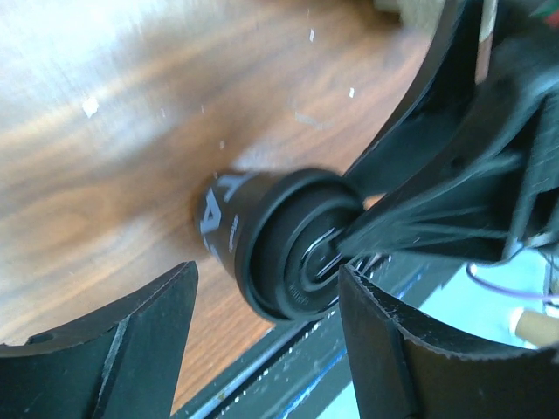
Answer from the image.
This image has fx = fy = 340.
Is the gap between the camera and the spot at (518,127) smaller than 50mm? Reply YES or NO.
NO
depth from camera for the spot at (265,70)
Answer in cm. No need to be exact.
25cm
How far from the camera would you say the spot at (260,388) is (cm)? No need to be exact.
32cm
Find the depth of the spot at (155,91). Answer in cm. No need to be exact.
21cm
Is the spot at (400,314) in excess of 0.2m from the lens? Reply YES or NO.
NO
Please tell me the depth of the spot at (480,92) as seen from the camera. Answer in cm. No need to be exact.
11cm
